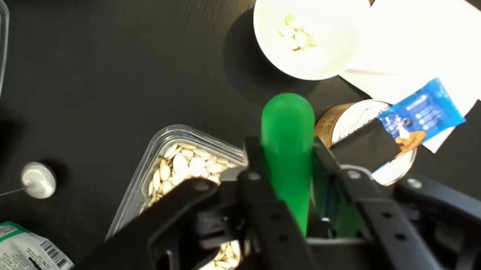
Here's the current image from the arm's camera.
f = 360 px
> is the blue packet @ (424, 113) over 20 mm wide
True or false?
True.
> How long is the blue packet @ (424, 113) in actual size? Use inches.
2.5
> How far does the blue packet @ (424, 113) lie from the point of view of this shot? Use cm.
34.2
